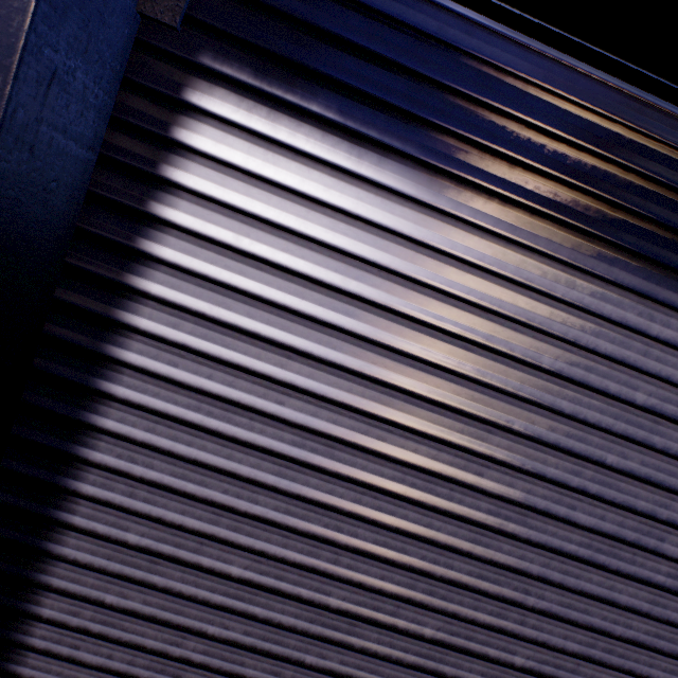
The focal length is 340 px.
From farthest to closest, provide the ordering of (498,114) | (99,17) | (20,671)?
(20,671) > (498,114) > (99,17)

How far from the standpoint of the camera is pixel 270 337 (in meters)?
1.28

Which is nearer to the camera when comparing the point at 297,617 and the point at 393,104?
the point at 393,104

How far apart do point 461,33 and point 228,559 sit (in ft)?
7.12

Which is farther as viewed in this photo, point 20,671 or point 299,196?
point 20,671

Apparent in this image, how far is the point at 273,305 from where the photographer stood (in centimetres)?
127

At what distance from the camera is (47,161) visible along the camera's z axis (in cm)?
102

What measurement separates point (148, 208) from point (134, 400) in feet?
2.34

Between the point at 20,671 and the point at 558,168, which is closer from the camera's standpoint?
the point at 558,168

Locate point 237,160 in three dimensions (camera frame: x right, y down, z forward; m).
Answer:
(-0.36, -0.64, 1.21)

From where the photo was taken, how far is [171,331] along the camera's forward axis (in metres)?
1.26

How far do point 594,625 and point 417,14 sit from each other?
8.30 feet

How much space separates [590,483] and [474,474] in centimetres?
49

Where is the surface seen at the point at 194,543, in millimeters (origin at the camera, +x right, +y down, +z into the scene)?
(-573, 813, 1344)

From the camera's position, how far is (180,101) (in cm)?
119

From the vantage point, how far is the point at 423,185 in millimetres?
1249

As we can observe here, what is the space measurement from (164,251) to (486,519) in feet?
5.36

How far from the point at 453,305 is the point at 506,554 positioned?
1058 millimetres

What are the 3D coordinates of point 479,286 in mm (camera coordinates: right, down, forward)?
(535, -200, 1293)

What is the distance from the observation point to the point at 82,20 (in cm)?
97

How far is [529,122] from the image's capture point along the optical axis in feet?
4.08

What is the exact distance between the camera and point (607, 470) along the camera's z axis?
4.55ft

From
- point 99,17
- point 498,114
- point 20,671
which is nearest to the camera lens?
point 99,17
